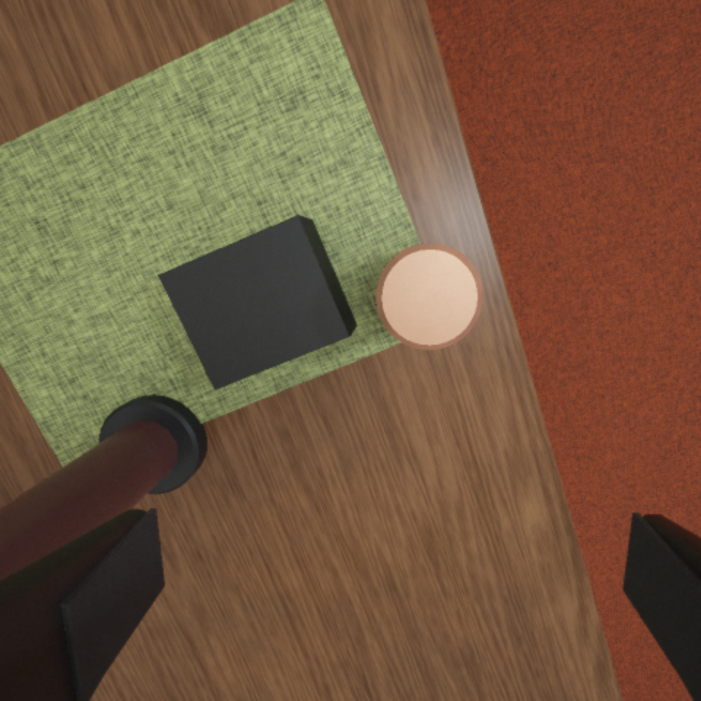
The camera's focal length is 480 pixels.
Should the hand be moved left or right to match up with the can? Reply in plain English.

To grasp the can, the jaws have to slide right.

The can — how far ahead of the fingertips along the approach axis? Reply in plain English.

Moving straight along its axis, the tool tip reaches the level of the can after 20.5 centimeters.

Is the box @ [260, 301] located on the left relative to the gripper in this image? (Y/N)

Y

